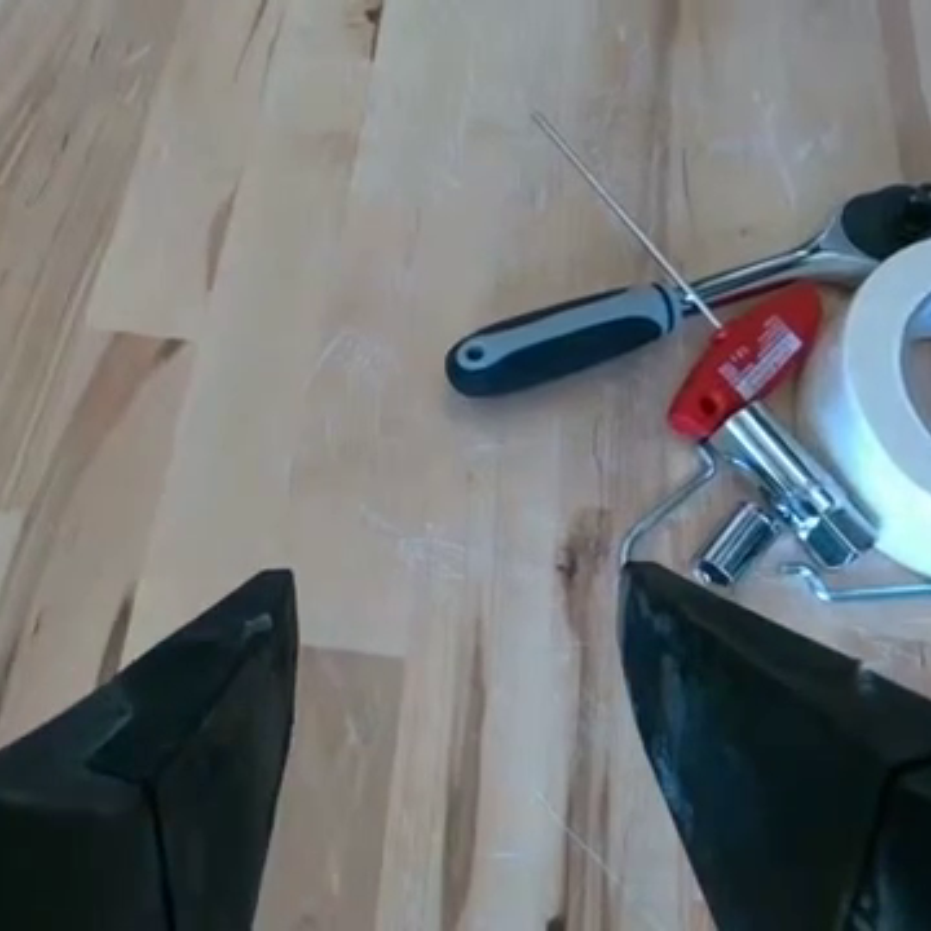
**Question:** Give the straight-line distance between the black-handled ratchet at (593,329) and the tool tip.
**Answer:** About 19.4 cm

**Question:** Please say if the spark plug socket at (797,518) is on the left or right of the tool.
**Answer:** Right

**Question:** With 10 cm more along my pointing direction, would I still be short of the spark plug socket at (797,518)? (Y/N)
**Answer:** Y

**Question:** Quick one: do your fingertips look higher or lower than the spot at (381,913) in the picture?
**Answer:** Higher

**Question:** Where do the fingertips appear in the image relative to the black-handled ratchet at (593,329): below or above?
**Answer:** Below

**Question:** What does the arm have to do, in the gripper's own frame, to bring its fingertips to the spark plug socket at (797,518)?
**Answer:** 12.0 cm right, then 5.3 cm down, then 14.4 cm forward

